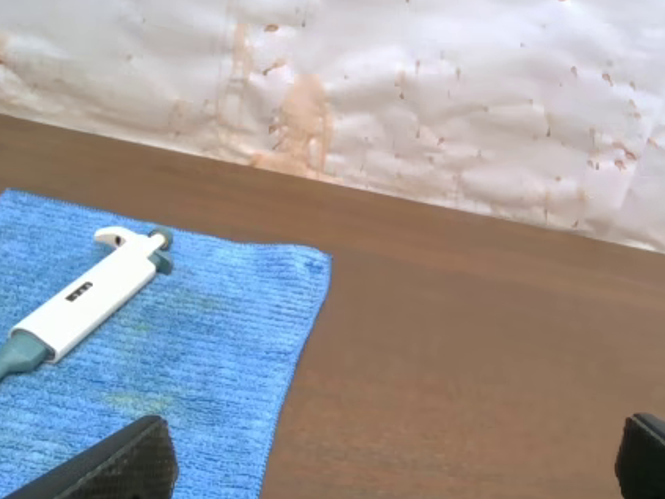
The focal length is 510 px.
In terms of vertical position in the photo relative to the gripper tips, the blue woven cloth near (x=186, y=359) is further up.
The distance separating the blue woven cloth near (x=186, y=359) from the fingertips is 26.3 centimeters.
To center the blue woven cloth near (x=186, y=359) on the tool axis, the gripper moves 13.8 centimeters to the left and 12.9 centimeters down.
